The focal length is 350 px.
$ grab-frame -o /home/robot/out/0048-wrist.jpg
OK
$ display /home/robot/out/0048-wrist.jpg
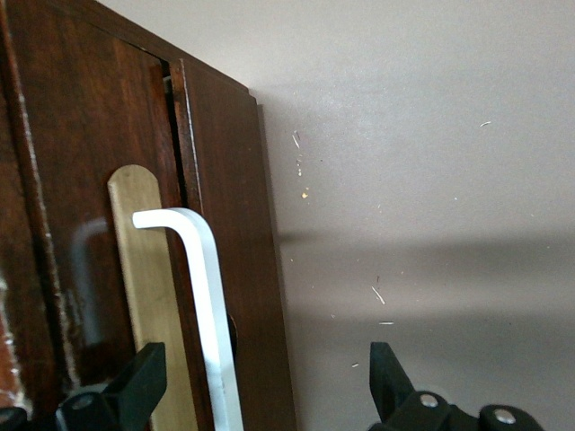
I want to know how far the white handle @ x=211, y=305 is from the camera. 14.7 cm.
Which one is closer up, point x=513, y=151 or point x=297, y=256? Point x=513, y=151.
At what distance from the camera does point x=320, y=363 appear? 30.0 cm.
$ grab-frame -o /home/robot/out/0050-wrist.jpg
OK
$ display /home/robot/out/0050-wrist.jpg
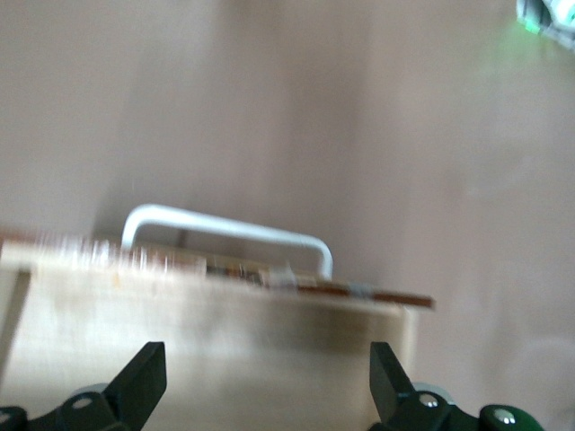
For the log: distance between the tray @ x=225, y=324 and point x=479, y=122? 49.8 cm.
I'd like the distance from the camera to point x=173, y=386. 32.1 cm.
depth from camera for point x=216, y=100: 43.6 cm.
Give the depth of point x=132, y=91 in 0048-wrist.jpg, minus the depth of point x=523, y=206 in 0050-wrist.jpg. -40.8 cm.
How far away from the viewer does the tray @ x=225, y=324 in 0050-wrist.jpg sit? 34.1 cm.
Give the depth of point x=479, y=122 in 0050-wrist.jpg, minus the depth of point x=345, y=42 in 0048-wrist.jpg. 29.7 cm.
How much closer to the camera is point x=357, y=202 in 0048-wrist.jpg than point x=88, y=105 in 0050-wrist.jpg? 12.0 cm.
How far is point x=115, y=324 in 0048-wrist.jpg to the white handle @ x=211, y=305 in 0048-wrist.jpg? 3.8 cm.
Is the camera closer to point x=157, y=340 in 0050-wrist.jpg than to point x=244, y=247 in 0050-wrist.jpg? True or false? True.
